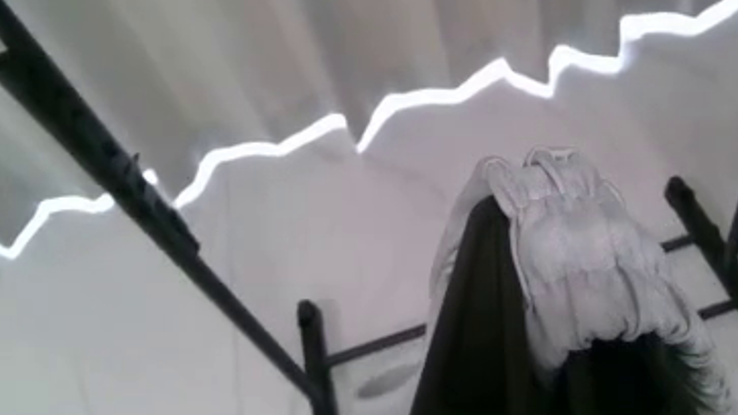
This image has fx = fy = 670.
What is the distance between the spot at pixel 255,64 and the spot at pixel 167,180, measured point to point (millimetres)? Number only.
319
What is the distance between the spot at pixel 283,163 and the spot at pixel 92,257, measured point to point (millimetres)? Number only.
435
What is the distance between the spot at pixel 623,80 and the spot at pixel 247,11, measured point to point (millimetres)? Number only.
783
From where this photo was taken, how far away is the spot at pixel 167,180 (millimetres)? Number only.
1471
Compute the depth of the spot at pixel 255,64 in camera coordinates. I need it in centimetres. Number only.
136.4
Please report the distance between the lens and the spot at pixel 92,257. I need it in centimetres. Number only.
146.5
